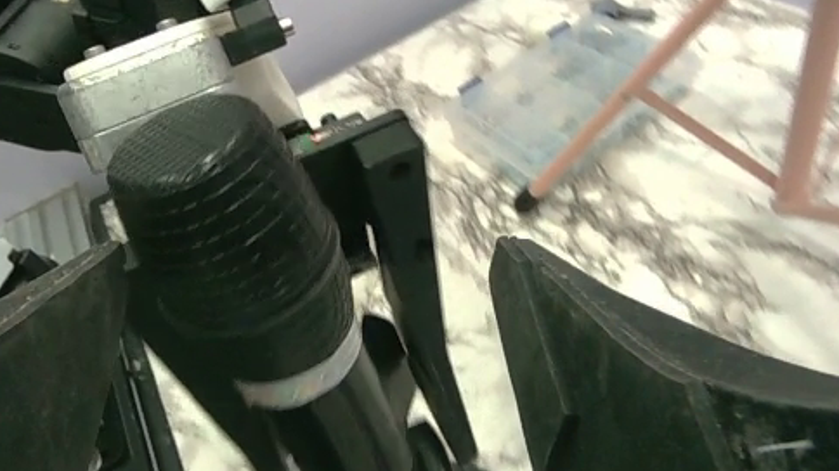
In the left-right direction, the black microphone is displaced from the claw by 16 millimeters left.
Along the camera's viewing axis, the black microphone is 135 millimeters out.
